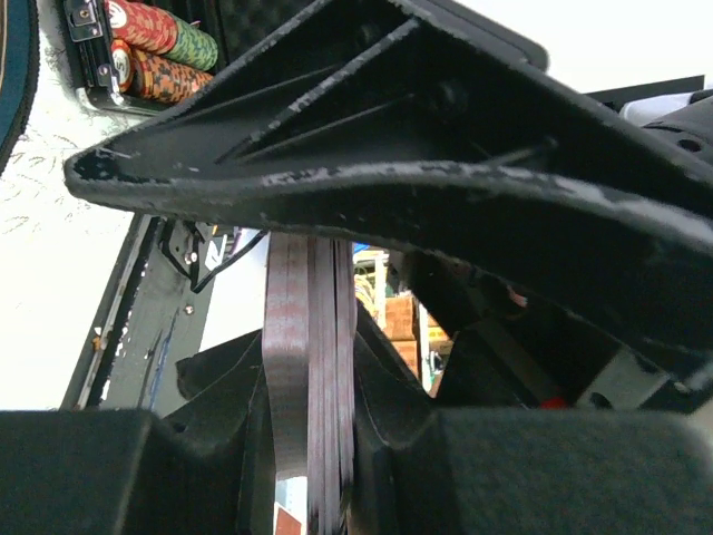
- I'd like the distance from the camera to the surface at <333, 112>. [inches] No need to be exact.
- about 4 in
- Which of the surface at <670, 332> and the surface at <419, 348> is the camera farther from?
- the surface at <419, 348>
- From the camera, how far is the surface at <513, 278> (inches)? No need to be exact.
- about 3 in
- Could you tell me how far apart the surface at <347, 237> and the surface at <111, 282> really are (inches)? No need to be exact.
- about 14 in
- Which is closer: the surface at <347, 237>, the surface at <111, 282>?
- the surface at <347, 237>
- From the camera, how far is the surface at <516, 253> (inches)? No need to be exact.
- about 3 in
